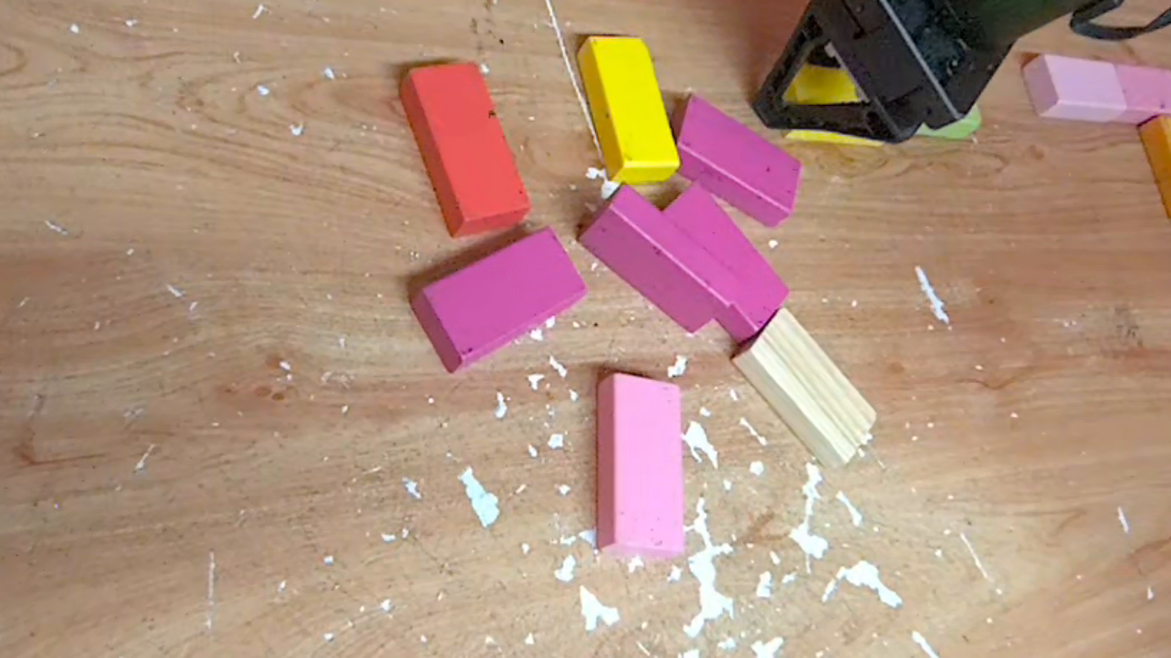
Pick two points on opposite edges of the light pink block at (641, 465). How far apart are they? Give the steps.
True size ≈ 6.1 cm
Endpoints: (641, 377), (641, 555)
Size in the image = 555 − 377 = 178 px
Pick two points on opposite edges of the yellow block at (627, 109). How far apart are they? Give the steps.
True size ≈ 6.0 cm
Endpoints: (606, 37), (648, 182)
Size in the image = √((648 − 606)² + (182 − 37)²) = 151 px
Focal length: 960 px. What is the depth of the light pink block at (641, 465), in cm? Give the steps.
Depth = focal length × true size ÷ size in the image = 960 × 6.1 ÷ 178 = 32.9 cm
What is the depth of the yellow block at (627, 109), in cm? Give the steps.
Depth = focal length × true size ÷ size in the image = 960 × 6.0 ÷ 151 = 38.1 cm
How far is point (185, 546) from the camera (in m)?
0.290
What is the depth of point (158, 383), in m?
0.301
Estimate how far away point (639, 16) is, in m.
0.432
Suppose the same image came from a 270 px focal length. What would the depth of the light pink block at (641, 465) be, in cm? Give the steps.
Depth = focal length × true size ÷ size in the image = 270 × 6.1 ÷ 178 = 9.3 cm
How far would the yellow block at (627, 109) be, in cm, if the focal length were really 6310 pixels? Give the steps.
Depth = focal length × true size ÷ size in the image = 6310 × 6.0 ÷ 151 = 250.7 cm
